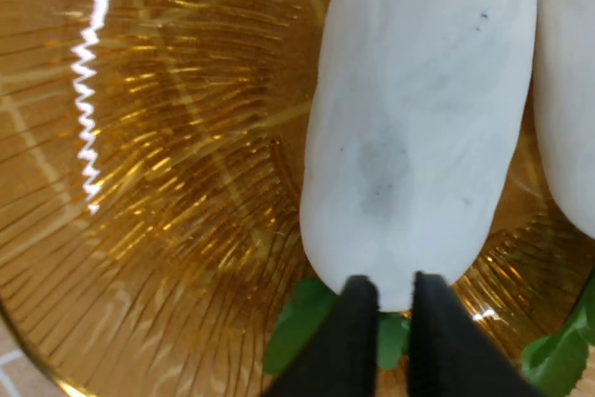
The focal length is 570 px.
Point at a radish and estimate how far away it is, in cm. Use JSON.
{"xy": [427, 61], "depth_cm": 12.8}
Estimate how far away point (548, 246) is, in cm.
20.3
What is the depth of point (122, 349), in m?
0.163
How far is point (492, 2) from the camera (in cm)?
12.8
